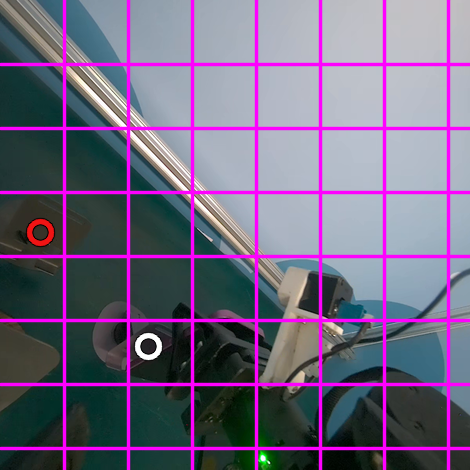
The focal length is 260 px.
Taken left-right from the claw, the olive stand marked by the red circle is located 172 millimeters left.
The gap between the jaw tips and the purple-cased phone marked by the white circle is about 192 millimeters.
